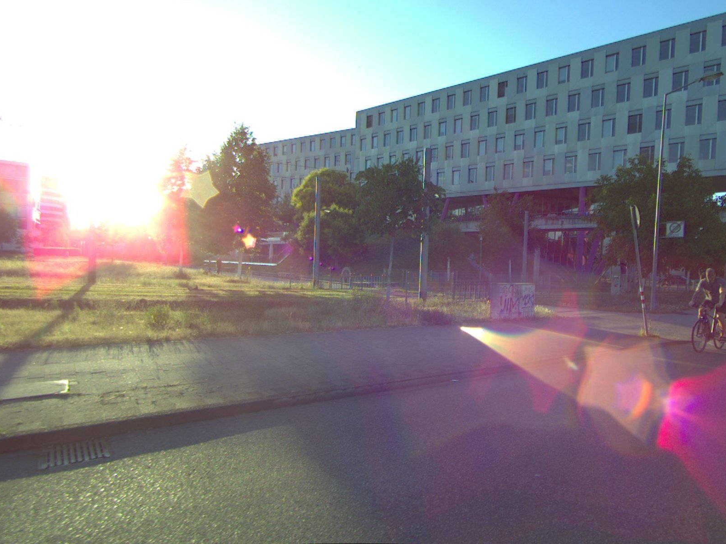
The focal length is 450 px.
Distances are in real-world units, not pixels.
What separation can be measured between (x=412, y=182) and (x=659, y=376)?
8.39 m

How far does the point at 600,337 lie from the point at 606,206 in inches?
727

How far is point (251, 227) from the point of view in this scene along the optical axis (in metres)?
29.7

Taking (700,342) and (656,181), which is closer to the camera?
(700,342)

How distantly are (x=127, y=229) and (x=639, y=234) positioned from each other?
260ft

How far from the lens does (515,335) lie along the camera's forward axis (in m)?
9.67

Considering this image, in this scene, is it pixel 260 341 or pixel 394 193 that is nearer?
pixel 260 341

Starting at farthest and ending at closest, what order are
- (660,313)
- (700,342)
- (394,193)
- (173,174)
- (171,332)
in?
(173,174)
(660,313)
(394,193)
(700,342)
(171,332)

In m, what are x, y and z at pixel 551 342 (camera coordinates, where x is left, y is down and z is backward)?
(-3.77, 1.36, -8.96)

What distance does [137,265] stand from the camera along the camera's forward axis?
33689 millimetres

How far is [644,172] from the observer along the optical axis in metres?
24.0

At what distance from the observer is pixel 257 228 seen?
30.4 m

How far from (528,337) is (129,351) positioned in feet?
24.9

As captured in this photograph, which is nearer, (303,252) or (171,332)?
(171,332)

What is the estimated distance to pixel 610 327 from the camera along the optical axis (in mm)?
11884

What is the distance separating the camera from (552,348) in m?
8.42

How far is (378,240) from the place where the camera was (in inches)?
1913

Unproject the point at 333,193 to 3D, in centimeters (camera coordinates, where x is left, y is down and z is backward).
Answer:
(411, -1031, -6139)

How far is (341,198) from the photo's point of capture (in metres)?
61.1

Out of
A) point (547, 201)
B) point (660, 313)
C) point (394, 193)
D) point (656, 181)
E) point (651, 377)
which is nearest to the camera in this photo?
point (651, 377)

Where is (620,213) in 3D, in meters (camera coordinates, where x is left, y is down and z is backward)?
(-13.77, -3.02, -24.14)

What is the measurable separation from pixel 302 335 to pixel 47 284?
14.4m

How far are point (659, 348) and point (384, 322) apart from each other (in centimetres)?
585
